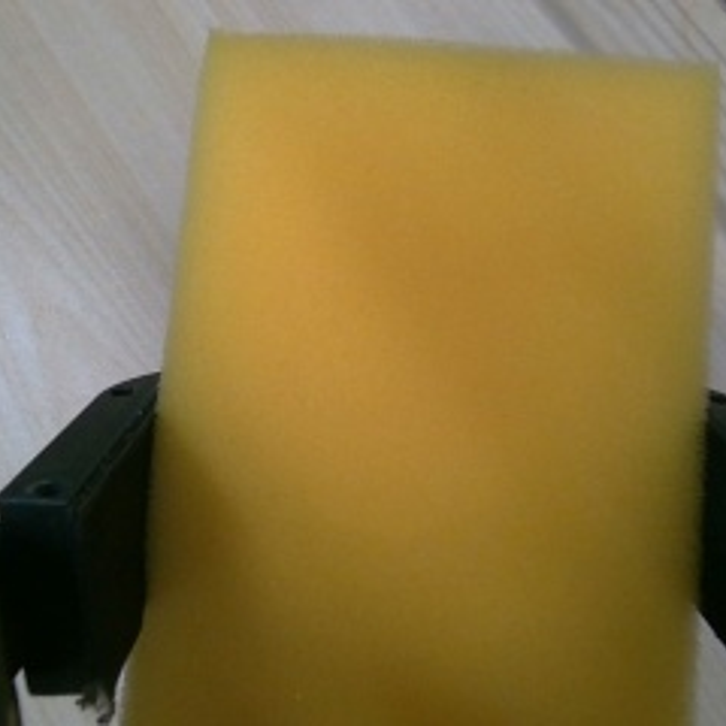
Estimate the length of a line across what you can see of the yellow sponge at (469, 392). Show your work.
True size ≈ 6.8 cm
Edge pixels: (164, 378), (702, 403)
Apparent size = sqrt((702 - 164)^2 + (403 - 378)^2) = 539 px
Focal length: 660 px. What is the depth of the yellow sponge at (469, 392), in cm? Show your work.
Distance from the camera = focal length * true size / apparent size = 660 * 6.8 / 539 = 8.3 cm
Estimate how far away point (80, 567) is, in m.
0.065
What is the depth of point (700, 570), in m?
0.082
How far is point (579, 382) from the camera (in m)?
0.080
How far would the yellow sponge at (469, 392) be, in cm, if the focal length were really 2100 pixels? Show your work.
Distance from the camera = focal length * true size / apparent size = 2100 * 6.8 / 539 = 26.5 cm
